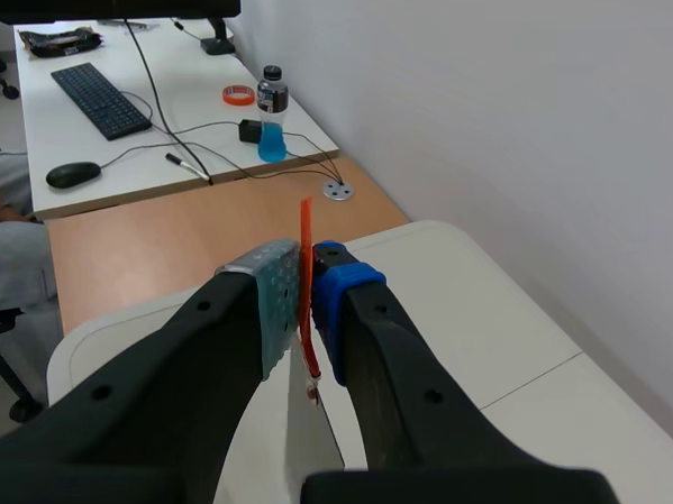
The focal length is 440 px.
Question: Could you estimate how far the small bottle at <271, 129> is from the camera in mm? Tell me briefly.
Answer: It's about 1025 mm away.

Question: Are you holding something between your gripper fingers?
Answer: Yes, I'm holding a thin orange-red object between my fingers.

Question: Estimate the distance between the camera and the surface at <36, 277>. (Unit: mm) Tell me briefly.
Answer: 1067 mm.

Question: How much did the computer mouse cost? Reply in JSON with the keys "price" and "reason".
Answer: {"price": null, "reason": "The photo doesn't show what the mouse cost, so I can't tell."}

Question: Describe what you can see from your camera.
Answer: My two dark gripper fingers, one with a teal tip covering and one with a blue band, are pinching a thin orange-red object above a pale surface. Beyond them is a white desk with a black keyboard, a mouse, a marker, a roll of orange tape, some cables and a bottle of blue liquid. A plain light-coloured wall runs along the right side, and part of a seated person shows at the left edge.

